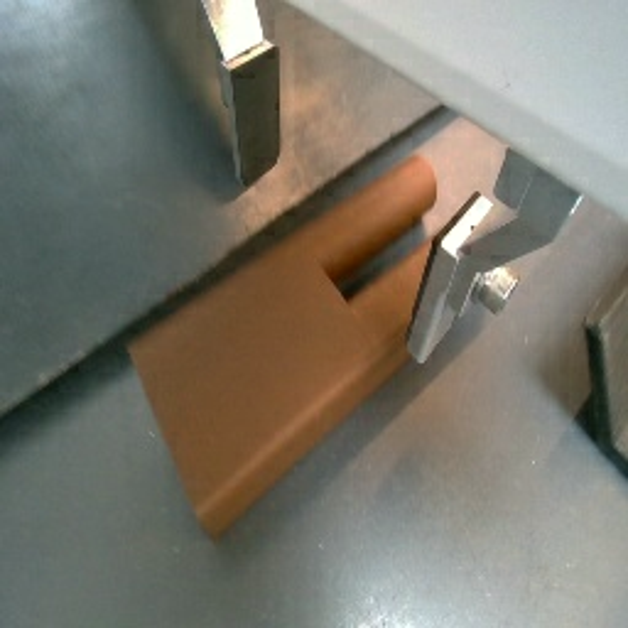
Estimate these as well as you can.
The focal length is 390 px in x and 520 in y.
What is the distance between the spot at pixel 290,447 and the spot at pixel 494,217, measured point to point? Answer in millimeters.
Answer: I get 82 mm.
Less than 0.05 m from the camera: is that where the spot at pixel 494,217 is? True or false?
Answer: false
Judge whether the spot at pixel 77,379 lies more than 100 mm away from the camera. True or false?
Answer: true
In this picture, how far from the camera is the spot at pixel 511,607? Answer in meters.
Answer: 0.126 m from the camera.
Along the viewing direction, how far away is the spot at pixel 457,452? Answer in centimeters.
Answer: Close to 14.9 cm.
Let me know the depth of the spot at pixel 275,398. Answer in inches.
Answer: Somewhere near 5.2 in.
